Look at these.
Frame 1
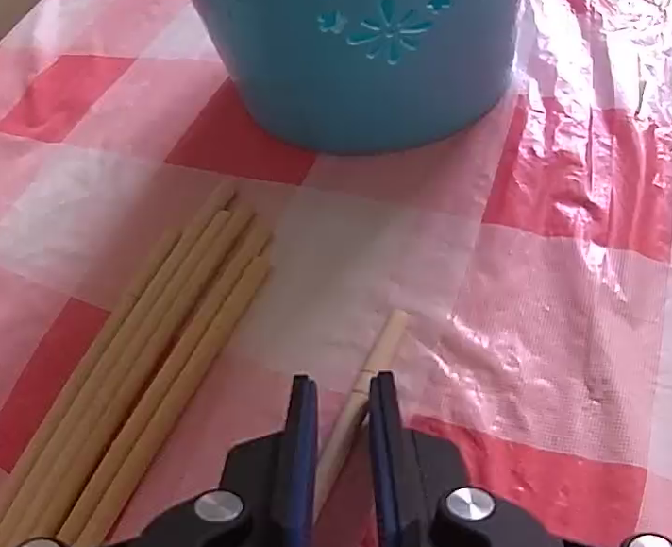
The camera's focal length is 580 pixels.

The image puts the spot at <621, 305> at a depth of 5.4 inches.
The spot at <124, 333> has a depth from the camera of 6.3 inches.
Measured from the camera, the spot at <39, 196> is 8.1 inches away.
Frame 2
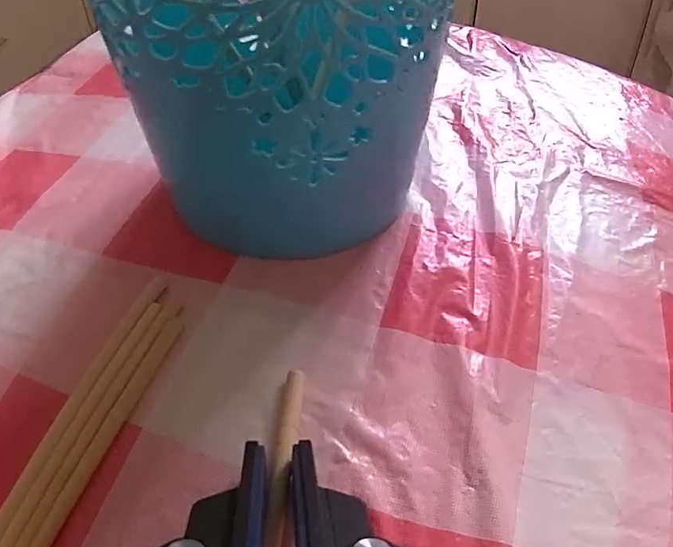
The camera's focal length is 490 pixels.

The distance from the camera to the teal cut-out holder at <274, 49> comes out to 4.5 inches.
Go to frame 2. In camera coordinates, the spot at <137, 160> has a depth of 8.8 inches.
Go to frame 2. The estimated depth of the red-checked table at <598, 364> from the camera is 6.0 inches.
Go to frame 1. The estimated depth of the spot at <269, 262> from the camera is 6.6 inches.
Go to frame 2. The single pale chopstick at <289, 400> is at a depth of 5.5 inches.
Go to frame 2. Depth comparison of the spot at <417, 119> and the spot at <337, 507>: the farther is the spot at <417, 119>.
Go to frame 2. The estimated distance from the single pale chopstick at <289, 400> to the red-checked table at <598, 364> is 4.2 inches.
